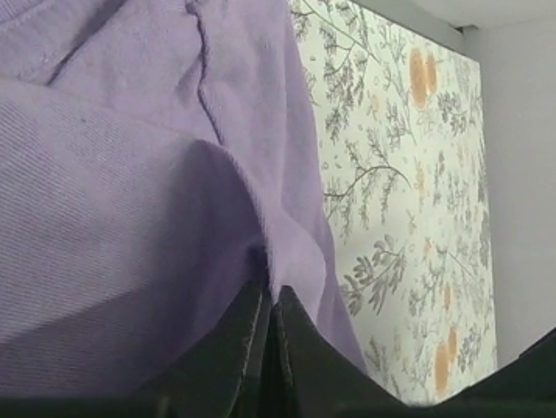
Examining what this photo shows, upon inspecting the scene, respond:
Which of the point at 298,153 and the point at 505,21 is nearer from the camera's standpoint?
the point at 298,153

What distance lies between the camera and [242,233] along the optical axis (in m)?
0.158

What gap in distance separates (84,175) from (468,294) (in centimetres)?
46.3

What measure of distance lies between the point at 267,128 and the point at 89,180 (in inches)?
3.01

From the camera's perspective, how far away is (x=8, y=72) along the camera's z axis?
11.3 centimetres

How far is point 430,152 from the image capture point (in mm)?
427

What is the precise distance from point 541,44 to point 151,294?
610 millimetres

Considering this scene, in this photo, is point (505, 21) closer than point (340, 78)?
No

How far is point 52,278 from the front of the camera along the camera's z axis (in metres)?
0.115

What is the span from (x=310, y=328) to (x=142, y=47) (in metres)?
0.075

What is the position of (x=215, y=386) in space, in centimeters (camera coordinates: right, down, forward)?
(-0.8, 2.4, 8.3)

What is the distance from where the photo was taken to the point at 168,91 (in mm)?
151

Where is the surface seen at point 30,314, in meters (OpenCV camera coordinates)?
(-0.045, 0.019, 0.111)

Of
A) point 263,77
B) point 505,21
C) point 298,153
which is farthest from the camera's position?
point 505,21

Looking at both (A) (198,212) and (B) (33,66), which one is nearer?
(B) (33,66)

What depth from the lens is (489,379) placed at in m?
0.225

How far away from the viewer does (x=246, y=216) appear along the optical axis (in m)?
0.158

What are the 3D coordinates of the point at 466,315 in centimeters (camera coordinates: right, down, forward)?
(16.0, 9.1, 51.8)

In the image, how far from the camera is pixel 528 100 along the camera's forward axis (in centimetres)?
64.5

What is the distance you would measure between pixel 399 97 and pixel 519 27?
352mm

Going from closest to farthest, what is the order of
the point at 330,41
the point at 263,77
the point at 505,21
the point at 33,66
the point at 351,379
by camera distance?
1. the point at 351,379
2. the point at 33,66
3. the point at 263,77
4. the point at 330,41
5. the point at 505,21

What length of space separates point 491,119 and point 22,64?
61.5cm

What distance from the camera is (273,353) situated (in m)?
0.099
